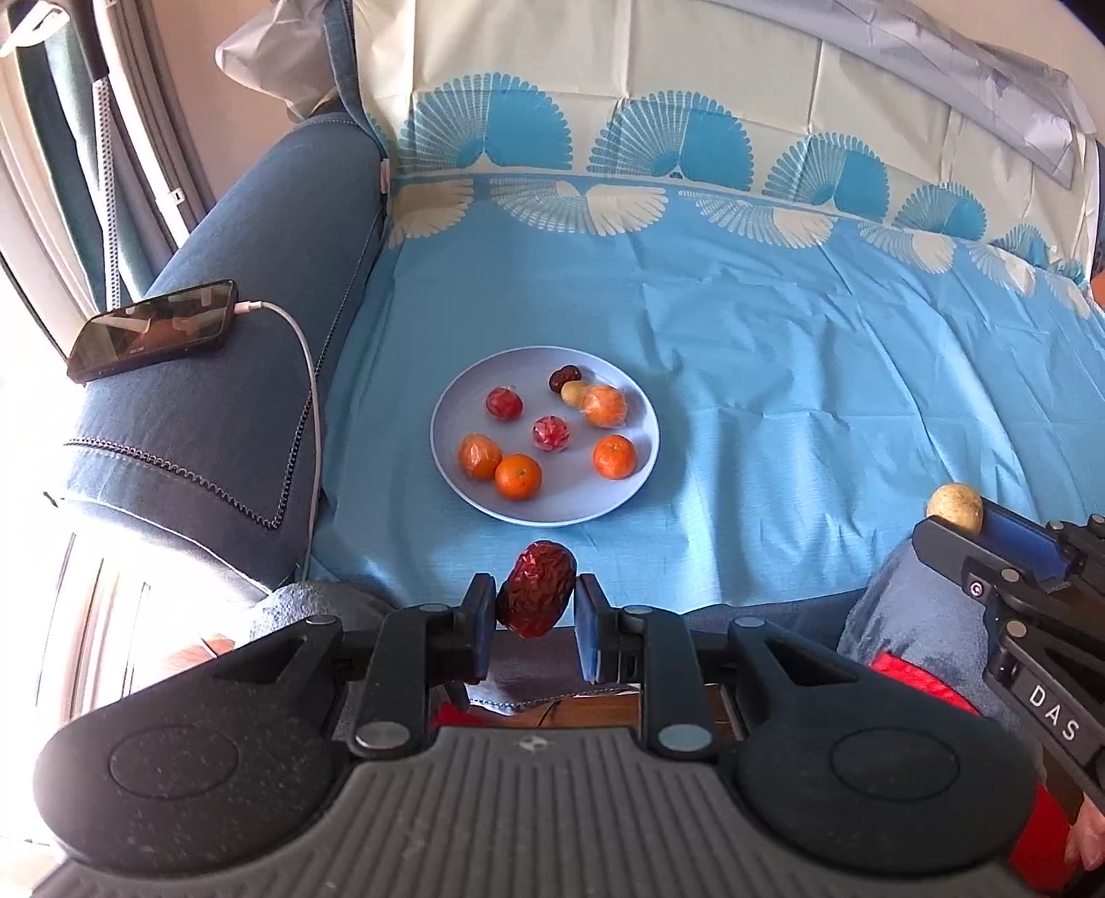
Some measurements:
Prompt: which of the plate located at x=573, y=494 and the blue cloth located at x=819, y=378 does the camera see from farther away
(A) the blue cloth (B) the plate
Response: A

Prompt: So which is further, the wrinkled red date located at x=535, y=593 or the blue sofa armrest located at x=193, y=456?
(A) the wrinkled red date (B) the blue sofa armrest
Response: B

Prompt: What's the straight distance from the blue cloth located at x=819, y=378 over to the phone located at x=159, y=329?
(A) 36.8 centimeters (B) 64.1 centimeters
Response: B

Prompt: Tell me how wide the plate located at x=573, y=494 is.
(A) 39.5 centimeters (B) 19.9 centimeters
Response: B

